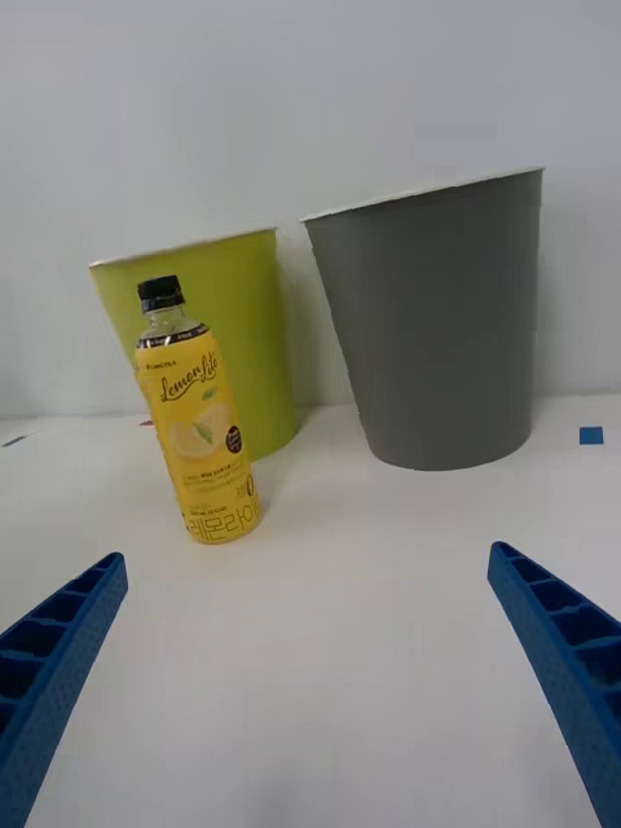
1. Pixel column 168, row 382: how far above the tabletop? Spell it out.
One hundred forty millimetres
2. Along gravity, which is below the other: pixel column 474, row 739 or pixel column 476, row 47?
Pixel column 474, row 739
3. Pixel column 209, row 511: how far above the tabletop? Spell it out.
Thirty-four millimetres
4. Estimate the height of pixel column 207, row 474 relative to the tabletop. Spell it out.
Sixty-four millimetres
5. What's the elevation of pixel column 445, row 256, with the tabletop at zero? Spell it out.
One hundred eighty-three millimetres
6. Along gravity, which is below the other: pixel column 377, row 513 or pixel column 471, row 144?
Pixel column 377, row 513
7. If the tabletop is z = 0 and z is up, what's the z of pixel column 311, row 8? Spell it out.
Four hundred twenty millimetres
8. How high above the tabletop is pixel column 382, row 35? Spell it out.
Three hundred seventy-nine millimetres
